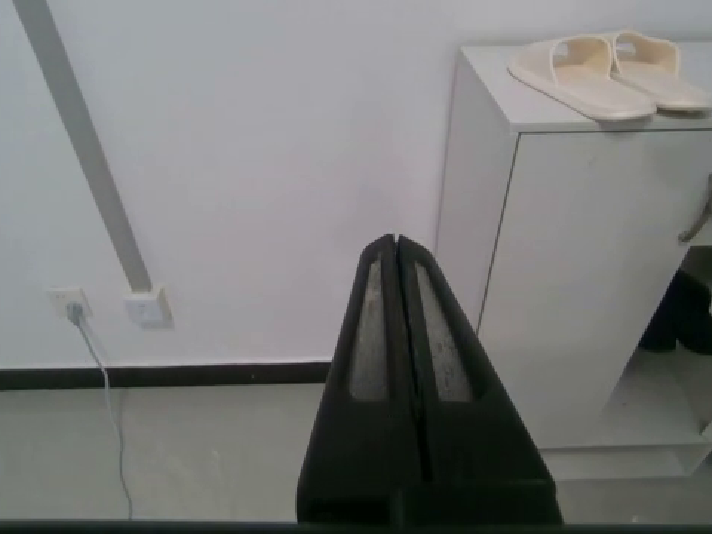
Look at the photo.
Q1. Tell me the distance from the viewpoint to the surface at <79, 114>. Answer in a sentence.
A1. Looking through the camera, the surface at <79, 114> is about 0.628 metres away.

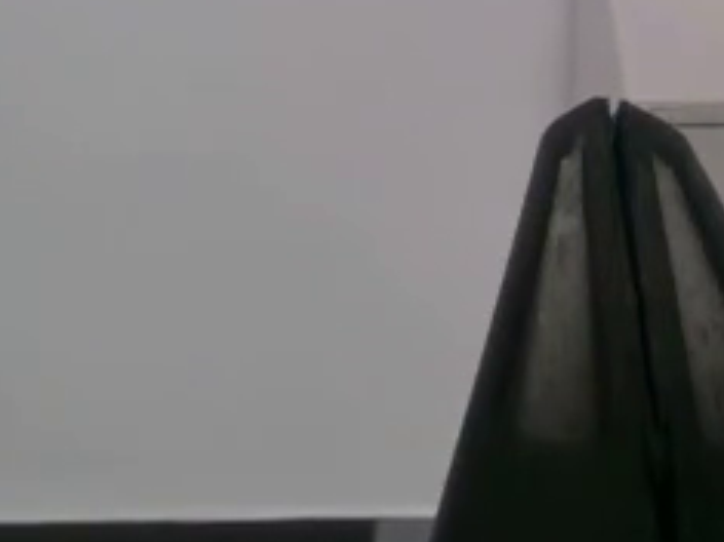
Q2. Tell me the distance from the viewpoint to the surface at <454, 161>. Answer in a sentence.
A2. Looking through the camera, the surface at <454, 161> is about 0.610 metres away.

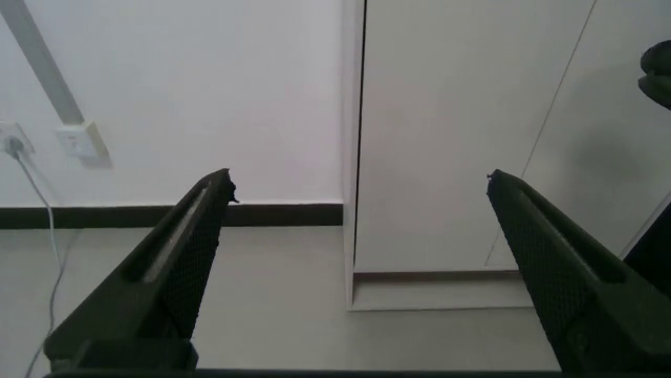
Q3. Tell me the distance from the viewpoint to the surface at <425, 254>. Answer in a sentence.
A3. Looking through the camera, the surface at <425, 254> is about 0.528 metres away.

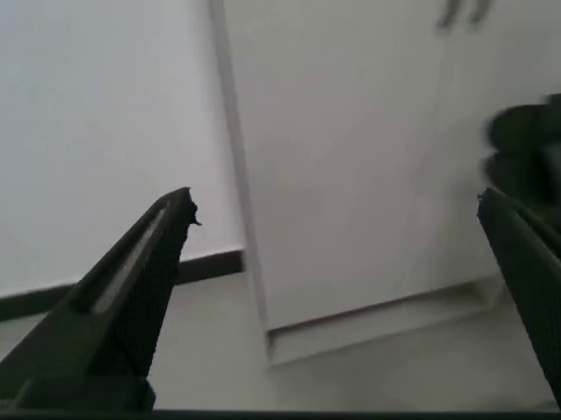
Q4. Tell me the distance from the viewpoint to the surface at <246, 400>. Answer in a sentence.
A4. Looking through the camera, the surface at <246, 400> is about 0.626 metres away.

